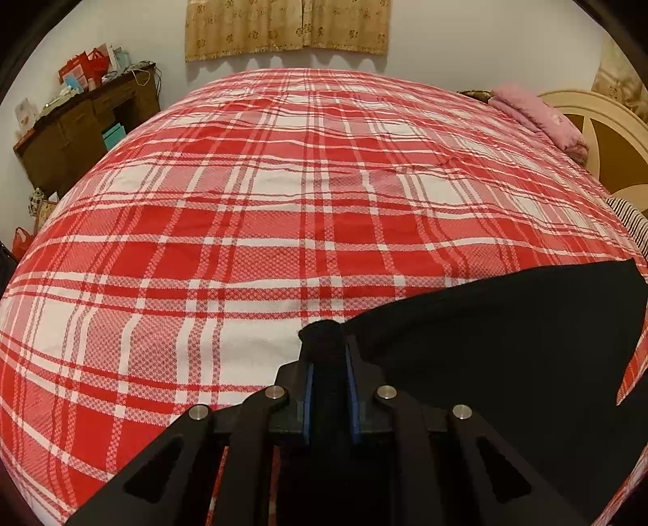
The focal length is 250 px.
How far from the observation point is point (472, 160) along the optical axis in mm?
301

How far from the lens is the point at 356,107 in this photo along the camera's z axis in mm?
394

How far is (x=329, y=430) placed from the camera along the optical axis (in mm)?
90

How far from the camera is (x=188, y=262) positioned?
0.479 ft

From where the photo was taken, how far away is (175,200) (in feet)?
0.585

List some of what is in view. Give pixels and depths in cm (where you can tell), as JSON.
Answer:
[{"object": "dark wooden cabinet", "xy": [81, 134]}, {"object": "black pants", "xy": [486, 336], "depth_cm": 12.5}]

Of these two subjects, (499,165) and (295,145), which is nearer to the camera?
(295,145)

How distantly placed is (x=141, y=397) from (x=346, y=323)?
118 millimetres

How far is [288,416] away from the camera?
0.067 meters

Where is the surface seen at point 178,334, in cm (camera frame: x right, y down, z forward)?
(-8.1, 3.0, 11.6)

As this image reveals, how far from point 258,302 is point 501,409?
150 millimetres

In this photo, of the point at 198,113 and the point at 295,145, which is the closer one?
the point at 295,145

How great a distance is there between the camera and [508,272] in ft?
0.563

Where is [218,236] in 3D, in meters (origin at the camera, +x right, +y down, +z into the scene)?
(-0.077, -0.030, 0.164)

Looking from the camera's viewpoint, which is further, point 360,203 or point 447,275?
point 360,203

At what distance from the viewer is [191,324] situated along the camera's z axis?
0.398ft

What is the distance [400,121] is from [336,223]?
12.59 inches

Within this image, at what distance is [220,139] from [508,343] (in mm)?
346
